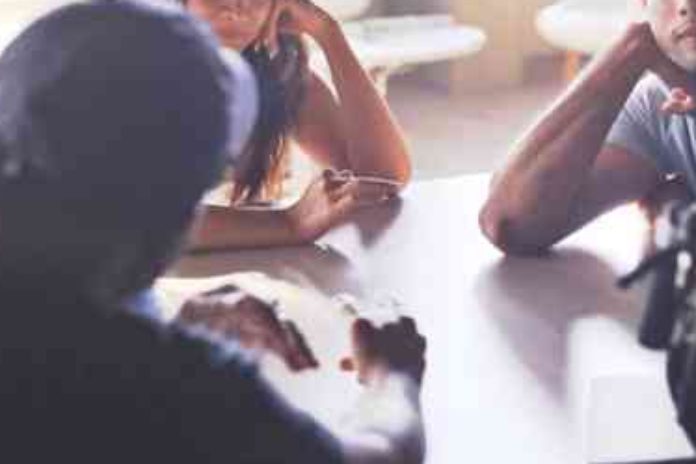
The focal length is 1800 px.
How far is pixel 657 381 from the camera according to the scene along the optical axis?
175 cm

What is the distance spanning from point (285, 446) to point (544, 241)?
1.18 m

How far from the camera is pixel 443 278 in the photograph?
7.21 feet

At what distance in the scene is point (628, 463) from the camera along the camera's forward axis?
1.54 metres

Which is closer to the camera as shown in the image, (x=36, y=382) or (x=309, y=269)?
(x=36, y=382)

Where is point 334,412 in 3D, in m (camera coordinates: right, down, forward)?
(-0.01, 0.17, 1.70)

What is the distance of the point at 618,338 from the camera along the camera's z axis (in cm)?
193

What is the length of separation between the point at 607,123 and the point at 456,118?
4.49 metres

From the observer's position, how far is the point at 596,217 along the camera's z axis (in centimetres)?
244

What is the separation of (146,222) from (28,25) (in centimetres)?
17

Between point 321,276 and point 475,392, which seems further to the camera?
point 321,276

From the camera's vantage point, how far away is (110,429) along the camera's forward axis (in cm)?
110

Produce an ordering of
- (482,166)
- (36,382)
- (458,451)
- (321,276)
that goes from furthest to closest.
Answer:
(482,166) > (321,276) > (458,451) > (36,382)

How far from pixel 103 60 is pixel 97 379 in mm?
199

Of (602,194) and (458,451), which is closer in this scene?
(458,451)

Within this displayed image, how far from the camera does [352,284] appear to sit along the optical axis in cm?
217

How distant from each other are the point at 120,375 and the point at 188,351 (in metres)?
0.05

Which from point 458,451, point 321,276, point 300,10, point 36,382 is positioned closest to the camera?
point 36,382

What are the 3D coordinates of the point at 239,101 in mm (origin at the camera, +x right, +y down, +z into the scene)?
(-72, -87, 1198)

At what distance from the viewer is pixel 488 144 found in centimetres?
647

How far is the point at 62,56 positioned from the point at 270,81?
5.64 feet

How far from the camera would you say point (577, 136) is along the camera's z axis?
2467mm

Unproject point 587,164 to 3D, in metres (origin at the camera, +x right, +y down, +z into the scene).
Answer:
(0.33, -0.09, 2.45)
